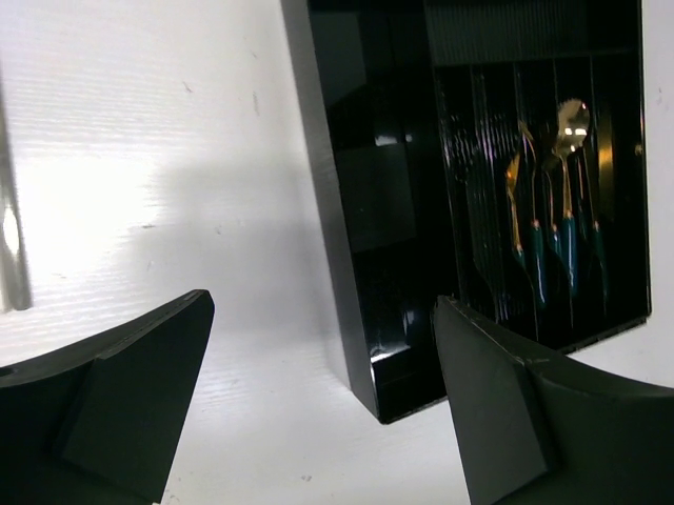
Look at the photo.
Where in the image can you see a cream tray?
Not found.
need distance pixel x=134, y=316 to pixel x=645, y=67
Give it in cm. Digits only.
53.7
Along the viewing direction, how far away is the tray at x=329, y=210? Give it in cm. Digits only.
29.2
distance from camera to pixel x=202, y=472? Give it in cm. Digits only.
30.6
